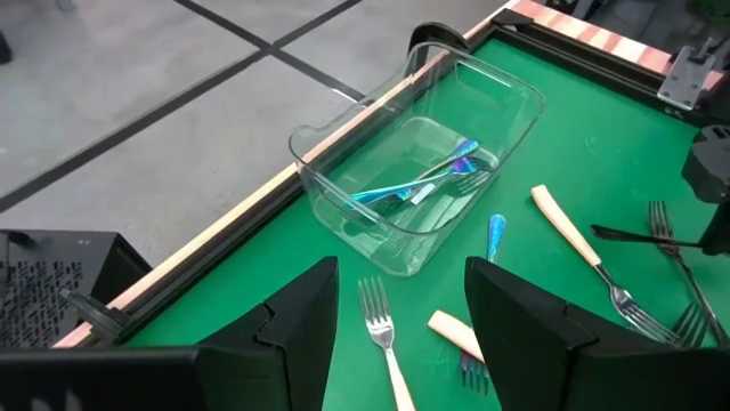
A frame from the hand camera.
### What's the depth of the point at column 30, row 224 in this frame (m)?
about 1.37 m

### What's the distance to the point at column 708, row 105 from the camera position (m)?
about 0.54 m

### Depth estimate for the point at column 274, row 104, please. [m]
about 1.80 m

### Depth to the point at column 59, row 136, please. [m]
about 1.62 m

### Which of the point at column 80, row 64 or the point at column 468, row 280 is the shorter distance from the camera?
the point at column 468, row 280

